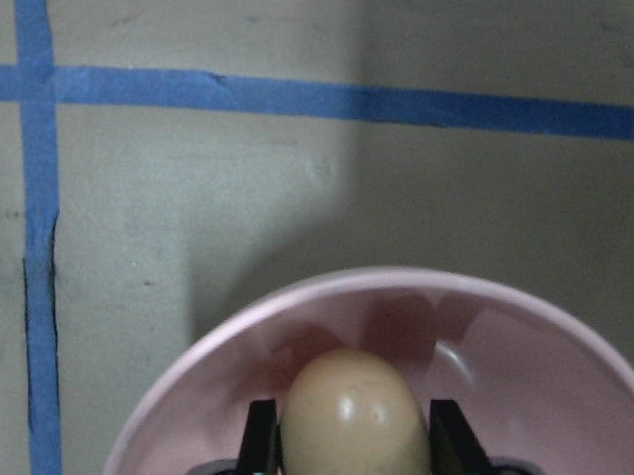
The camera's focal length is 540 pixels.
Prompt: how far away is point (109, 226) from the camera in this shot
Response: Roughly 6.3 inches

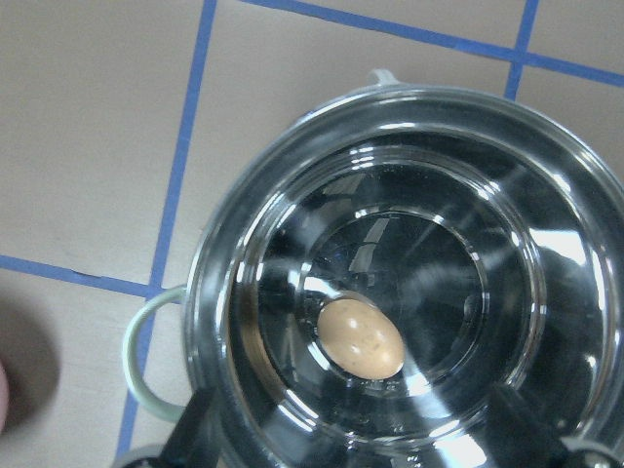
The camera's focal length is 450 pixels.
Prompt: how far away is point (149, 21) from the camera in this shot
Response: Roughly 13.0 inches

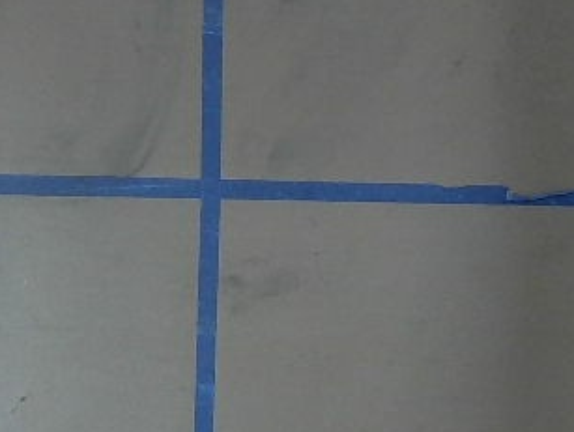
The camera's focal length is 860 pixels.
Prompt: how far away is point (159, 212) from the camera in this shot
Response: Roughly 17.0 inches

